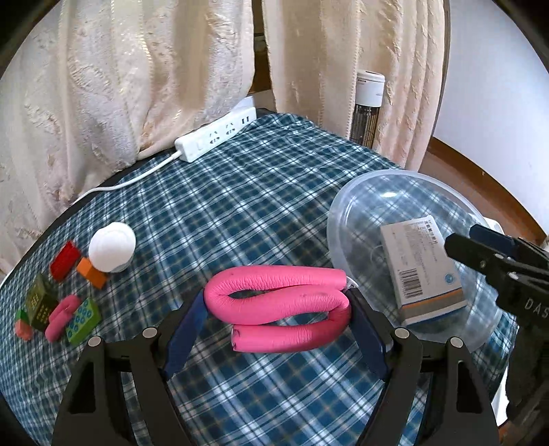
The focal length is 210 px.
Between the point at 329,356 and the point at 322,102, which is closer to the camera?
the point at 329,356

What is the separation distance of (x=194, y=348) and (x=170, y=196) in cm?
21.3

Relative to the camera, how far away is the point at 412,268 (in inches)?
6.01

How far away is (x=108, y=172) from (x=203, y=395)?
0.421m

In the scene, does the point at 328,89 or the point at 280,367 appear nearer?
the point at 280,367

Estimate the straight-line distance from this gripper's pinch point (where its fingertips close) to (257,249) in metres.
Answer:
0.081

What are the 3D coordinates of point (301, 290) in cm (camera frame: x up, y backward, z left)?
(-2.9, -10.3, -1.3)

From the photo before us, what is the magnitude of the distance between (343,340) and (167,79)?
49.0 centimetres

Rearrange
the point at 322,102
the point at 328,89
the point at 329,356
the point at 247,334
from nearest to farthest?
1. the point at 247,334
2. the point at 329,356
3. the point at 328,89
4. the point at 322,102

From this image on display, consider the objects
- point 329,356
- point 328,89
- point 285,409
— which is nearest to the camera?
point 285,409

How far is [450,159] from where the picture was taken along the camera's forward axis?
5.376ft

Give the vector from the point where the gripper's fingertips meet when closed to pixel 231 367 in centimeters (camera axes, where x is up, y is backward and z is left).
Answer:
(-7.0, -0.7, 3.4)

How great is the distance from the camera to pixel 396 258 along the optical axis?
0.164 metres

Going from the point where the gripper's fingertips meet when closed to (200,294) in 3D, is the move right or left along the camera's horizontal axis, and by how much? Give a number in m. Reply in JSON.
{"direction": "left", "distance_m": 0.039}

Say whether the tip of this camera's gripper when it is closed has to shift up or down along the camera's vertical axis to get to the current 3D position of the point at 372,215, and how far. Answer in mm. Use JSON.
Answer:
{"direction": "up", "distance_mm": 54}

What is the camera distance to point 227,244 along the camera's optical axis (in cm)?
21.4

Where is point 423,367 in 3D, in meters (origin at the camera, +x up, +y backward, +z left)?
(-0.053, -0.054, -0.058)

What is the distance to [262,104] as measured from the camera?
0.475 m

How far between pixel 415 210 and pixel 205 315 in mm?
261

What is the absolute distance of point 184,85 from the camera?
12.08 inches

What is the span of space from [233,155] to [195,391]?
12.75 inches

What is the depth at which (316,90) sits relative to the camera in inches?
16.85

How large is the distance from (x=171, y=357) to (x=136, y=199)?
0.305 m

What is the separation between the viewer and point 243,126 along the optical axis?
1.279 feet

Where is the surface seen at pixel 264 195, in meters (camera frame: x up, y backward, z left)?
(0.046, -0.258, 0.013)

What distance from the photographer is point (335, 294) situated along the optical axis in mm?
102
